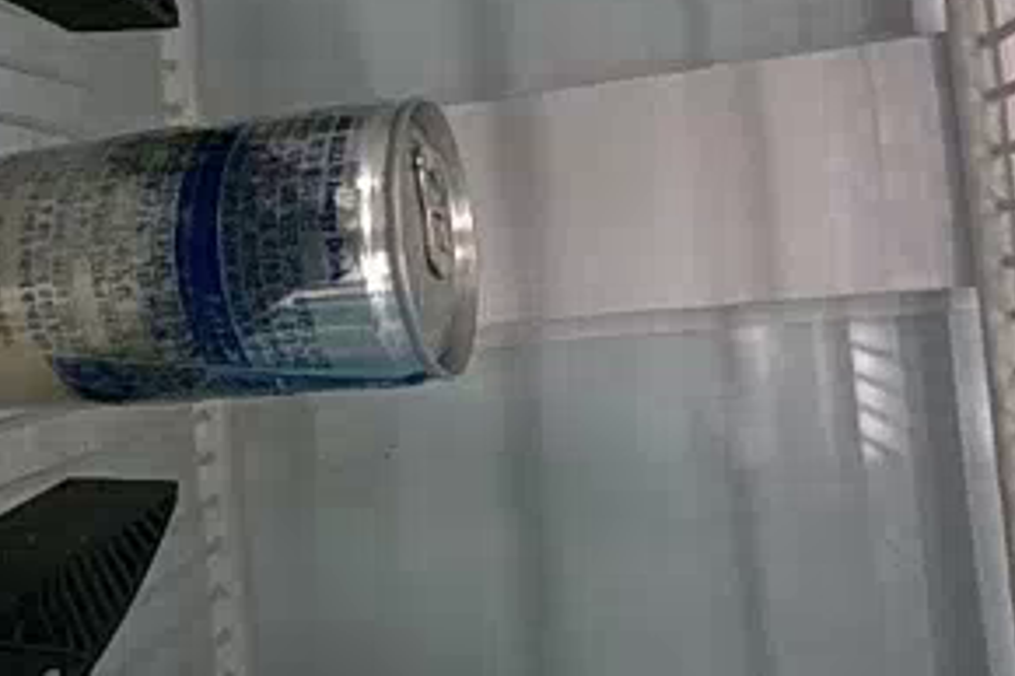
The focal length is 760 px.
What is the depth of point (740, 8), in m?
0.278
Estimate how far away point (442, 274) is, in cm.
13.7
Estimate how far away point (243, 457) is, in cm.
32.3
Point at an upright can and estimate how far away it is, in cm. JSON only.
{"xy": [316, 257], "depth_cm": 11.9}
